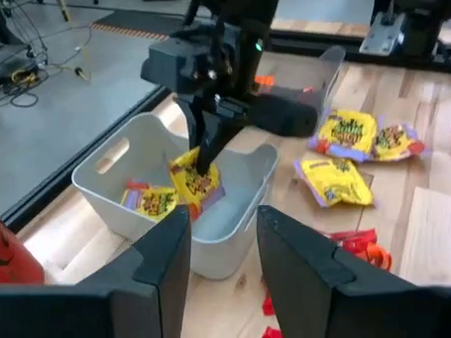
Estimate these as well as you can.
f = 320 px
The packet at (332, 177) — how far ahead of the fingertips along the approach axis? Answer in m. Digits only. 0.247
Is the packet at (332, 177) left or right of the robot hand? right
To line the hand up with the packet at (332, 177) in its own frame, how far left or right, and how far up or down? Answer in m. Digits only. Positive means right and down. (0.148, 0.088)
